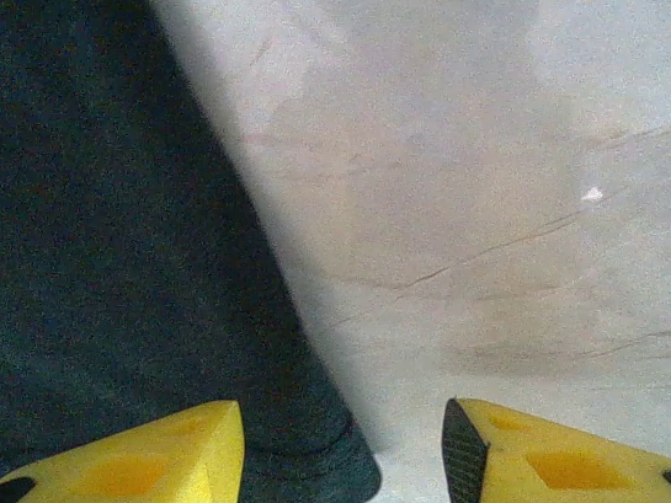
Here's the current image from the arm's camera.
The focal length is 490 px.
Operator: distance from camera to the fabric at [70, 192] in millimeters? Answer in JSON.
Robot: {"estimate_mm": 103}
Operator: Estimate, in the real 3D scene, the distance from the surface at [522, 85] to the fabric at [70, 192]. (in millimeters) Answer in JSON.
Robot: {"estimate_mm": 91}
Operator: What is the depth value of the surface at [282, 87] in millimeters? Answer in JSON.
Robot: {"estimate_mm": 79}
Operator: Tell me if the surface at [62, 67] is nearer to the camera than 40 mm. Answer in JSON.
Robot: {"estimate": false}
